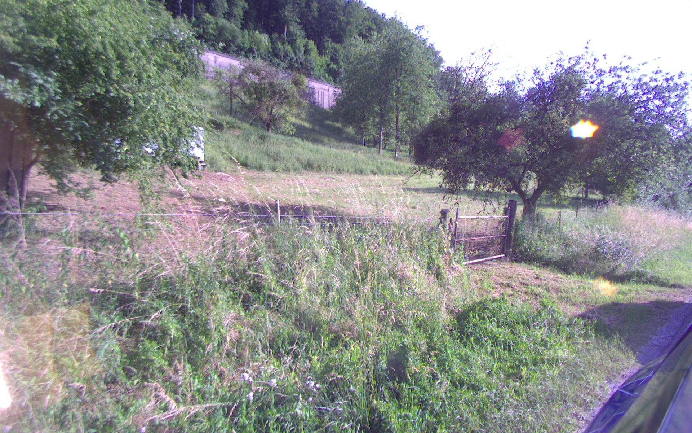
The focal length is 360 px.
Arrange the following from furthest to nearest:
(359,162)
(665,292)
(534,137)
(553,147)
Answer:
(359,162) → (534,137) → (553,147) → (665,292)

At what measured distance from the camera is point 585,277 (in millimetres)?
8617

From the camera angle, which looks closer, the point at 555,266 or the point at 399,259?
the point at 399,259

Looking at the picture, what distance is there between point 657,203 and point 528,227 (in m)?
22.1

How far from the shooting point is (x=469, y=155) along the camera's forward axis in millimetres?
12962

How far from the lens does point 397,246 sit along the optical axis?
21.1 feet

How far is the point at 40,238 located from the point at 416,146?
12.9 metres

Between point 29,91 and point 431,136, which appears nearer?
point 29,91

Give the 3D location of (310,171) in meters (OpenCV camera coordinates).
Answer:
(-2.55, -3.29, 29.65)

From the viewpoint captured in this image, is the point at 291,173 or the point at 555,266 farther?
the point at 291,173

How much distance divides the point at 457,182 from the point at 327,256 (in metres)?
10.6

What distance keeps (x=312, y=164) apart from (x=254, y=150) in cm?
486

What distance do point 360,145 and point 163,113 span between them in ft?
170

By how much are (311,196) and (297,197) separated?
5.06 ft

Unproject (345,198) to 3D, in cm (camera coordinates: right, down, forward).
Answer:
(22, -76, 2026)

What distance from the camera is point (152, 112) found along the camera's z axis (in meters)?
5.55

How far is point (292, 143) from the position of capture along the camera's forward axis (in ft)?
107

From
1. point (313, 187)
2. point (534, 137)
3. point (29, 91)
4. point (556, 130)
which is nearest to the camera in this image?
point (29, 91)

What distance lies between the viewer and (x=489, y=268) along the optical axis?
8121 mm

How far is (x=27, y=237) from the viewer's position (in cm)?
644

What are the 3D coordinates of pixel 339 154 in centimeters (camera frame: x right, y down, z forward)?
(-16, -552, 3538)

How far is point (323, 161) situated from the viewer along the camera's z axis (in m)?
31.2

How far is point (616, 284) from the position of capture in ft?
24.2
